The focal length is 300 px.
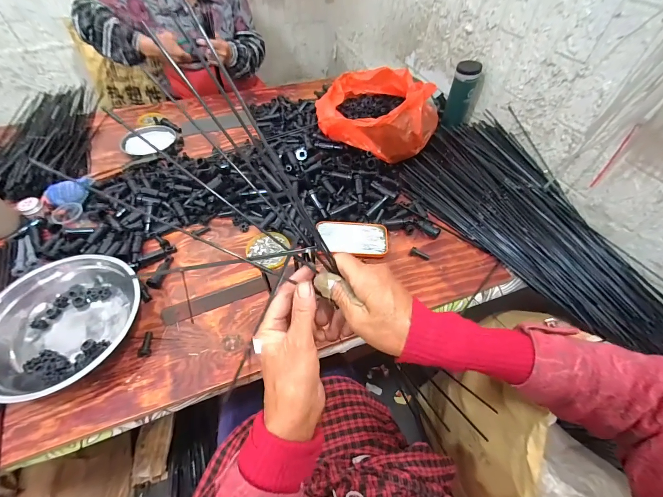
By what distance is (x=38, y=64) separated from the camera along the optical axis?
4.695 feet

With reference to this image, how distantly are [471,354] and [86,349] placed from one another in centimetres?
53.5

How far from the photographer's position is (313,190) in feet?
2.051

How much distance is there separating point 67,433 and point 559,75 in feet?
3.423

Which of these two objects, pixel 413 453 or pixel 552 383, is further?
pixel 413 453

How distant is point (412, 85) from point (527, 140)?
0.997 feet

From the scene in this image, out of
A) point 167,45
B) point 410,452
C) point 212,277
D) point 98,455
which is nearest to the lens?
point 410,452

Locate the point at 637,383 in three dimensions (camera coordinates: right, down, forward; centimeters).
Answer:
(24.6, 10.8, 23.9)

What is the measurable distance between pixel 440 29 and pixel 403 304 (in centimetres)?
96.3

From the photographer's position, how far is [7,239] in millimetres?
582

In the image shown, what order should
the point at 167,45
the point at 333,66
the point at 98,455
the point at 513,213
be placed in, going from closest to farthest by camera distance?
the point at 513,213 → the point at 98,455 → the point at 167,45 → the point at 333,66

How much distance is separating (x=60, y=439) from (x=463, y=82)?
104.0 cm

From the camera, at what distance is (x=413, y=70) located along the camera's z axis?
41.09 inches

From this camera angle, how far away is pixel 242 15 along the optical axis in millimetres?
1165

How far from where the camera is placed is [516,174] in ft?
2.164

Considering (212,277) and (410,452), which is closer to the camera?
(410,452)

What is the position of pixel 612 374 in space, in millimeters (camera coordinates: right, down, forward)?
(230, 103, 244)

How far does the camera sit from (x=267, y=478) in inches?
9.46

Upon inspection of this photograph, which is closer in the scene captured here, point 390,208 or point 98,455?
point 390,208

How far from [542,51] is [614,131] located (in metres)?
0.231

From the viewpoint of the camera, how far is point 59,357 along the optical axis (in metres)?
0.452

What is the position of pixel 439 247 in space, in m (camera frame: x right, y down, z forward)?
(0.221, -0.001, 0.611)

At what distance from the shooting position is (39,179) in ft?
2.226
